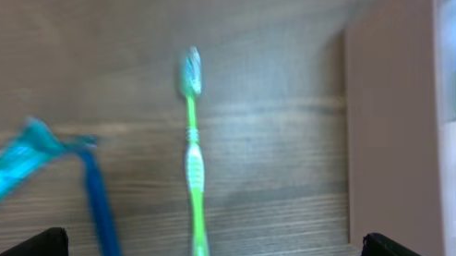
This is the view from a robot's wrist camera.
Prompt: Sideways adjustment for the toothpaste tube near (35,148)?
Response: 14.1 cm left

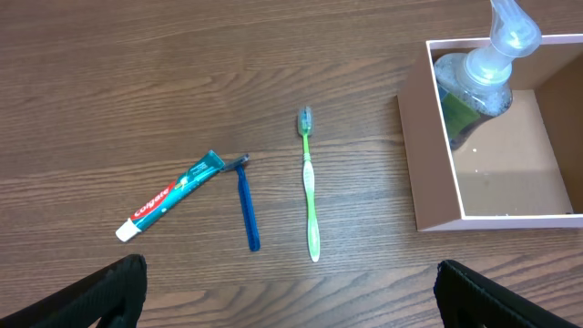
Prompt: Sideways adjustment for the blue handle near (243,185)?
Response: 5.9 cm left

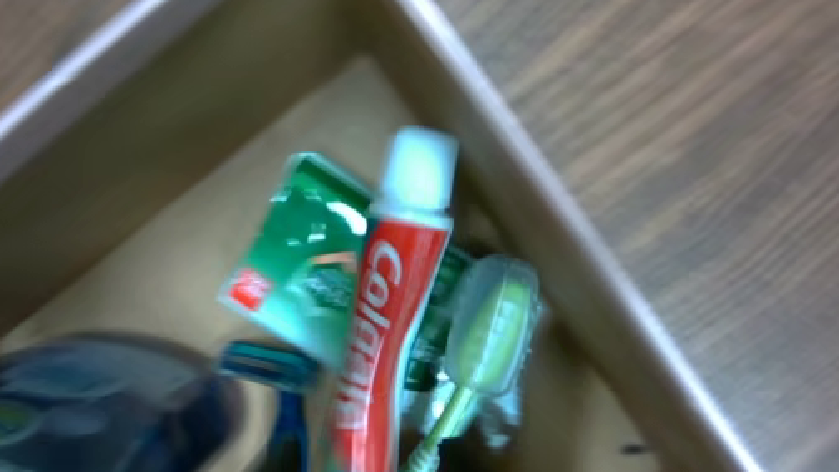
Prompt: Sideways adjustment for the green Dettol packet near (291,283)?
Response: 2.5 cm left

